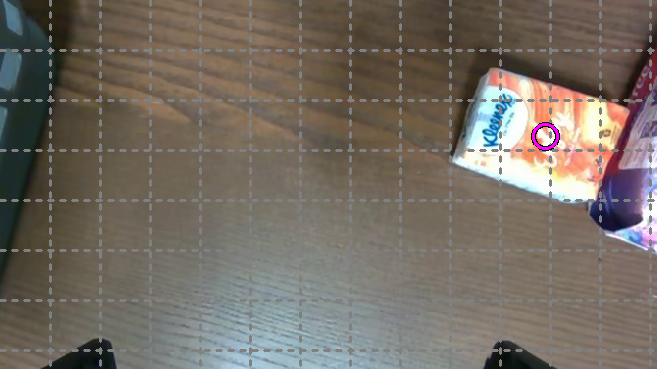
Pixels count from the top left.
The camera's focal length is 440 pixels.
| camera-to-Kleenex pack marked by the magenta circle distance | 9.0in. |
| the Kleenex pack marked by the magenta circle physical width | 3.0in. |
